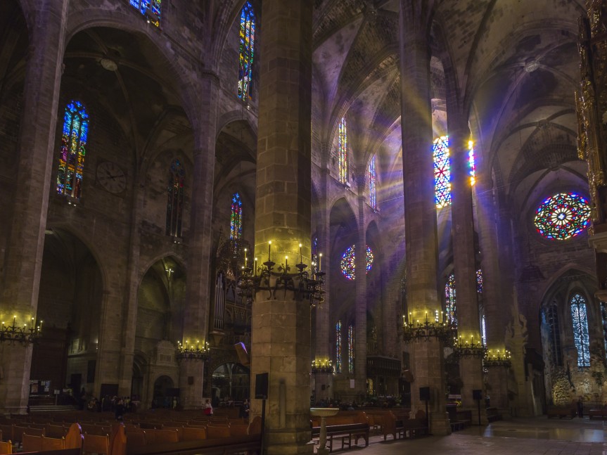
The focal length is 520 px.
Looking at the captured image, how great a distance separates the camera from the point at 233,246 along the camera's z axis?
3050 centimetres

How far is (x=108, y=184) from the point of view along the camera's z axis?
2611cm

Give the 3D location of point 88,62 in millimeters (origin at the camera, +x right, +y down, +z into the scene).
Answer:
(-9650, -7433, 23545)

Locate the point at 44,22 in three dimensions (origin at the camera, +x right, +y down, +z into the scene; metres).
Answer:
(-7.60, -6.01, 15.36)

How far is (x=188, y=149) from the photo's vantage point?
99.6 ft

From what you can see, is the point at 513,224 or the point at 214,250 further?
the point at 513,224

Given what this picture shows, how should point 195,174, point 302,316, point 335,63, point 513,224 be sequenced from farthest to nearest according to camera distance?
point 513,224, point 335,63, point 195,174, point 302,316

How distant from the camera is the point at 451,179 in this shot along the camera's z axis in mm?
23570

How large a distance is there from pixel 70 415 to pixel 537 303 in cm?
3265

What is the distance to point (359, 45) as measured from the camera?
31371mm

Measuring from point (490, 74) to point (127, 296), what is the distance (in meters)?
21.9

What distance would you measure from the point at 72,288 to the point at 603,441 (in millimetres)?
24299

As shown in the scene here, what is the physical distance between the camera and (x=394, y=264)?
130ft

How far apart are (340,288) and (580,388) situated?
18.0 meters

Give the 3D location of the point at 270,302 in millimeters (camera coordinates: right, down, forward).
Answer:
(-588, 1326, 9318)

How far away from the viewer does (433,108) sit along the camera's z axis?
36.0m

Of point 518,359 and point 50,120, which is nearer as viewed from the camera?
point 50,120

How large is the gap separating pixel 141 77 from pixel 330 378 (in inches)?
746

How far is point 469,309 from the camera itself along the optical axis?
2249 cm

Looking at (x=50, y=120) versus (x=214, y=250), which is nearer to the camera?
(x=50, y=120)

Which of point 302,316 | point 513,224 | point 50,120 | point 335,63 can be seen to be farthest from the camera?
point 513,224

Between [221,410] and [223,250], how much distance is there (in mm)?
12371

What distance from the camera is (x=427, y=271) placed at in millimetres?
16951
